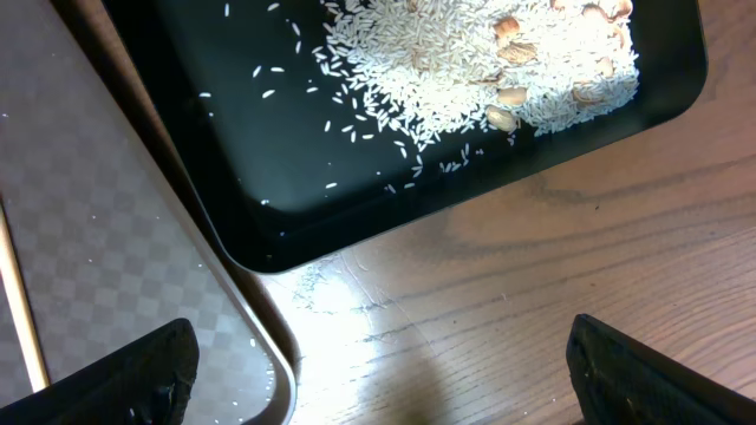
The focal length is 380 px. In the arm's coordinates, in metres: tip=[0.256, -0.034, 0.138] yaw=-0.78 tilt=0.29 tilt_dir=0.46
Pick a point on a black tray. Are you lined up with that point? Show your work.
Black tray: pixel (258, 152)
Spot straight below the gripper: (355, 242)
Gap right in the picture ≈ -0.056 m
Gap up in the picture ≈ 0.047 m
Picture right, in the arm's axes = (cos(yaw), sin(yaw)) = (cos(-0.78), sin(-0.78)) = (0.711, -0.703)
Picture up, in the arm's axes = (-sin(yaw), cos(yaw)) = (0.703, 0.711)
Move = gap right × picture right + gap up × picture up = -0.056 × (0.711, -0.703) + 0.047 × (0.703, 0.711) = (-0.007, 0.073) m
New position = tip + move = (0.256, -0.034) + (-0.007, 0.073) = (0.249, 0.039) m
Distance to move = √((-0.007)² + 0.073²) = 0.073 m
Lined up (within 0.02 m)? 0.073 ≥ 0.02, so no
